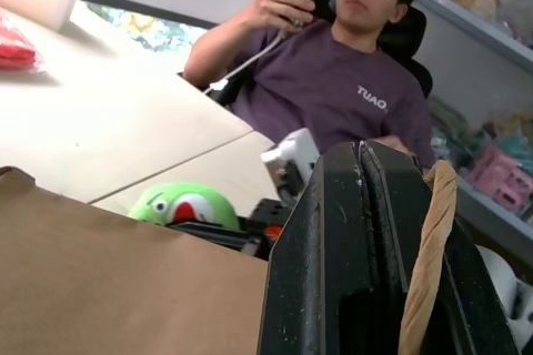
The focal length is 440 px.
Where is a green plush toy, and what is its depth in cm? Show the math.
Pixel: (169, 203)
Edge pixels: (138, 201), (232, 208)
Span in the image = √((232 − 138)² + (208 − 201)²) = 94 px
Physical span ≈ 7.1 cm
Depth = focal length × physical span / span in the image = 440 × 7.1 / 94 = 33.2 cm
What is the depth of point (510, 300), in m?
0.298
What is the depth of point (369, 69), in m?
1.033
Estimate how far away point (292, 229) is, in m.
0.072
